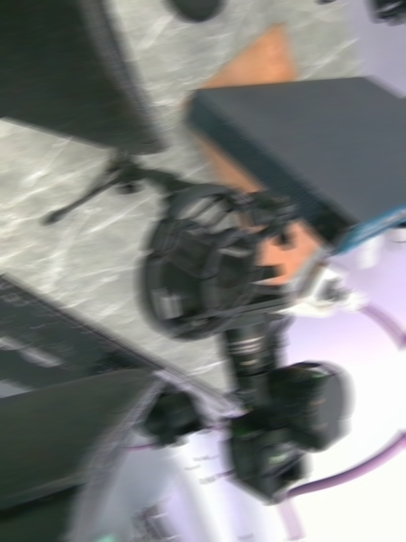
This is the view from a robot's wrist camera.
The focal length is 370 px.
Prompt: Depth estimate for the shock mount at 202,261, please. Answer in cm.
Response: 19.3 cm

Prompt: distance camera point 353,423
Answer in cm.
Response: 68.6 cm

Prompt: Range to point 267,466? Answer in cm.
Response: 36.4 cm

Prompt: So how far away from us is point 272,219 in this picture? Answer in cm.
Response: 25.5 cm

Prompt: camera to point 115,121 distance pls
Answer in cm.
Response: 11.5 cm

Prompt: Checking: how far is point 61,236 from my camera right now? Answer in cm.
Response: 48.2 cm

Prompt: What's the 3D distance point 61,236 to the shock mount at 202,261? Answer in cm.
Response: 34.7 cm

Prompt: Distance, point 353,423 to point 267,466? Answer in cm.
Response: 40.1 cm

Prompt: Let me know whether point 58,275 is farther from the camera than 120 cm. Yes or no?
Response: no

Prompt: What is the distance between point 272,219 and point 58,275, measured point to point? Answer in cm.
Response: 34.8 cm

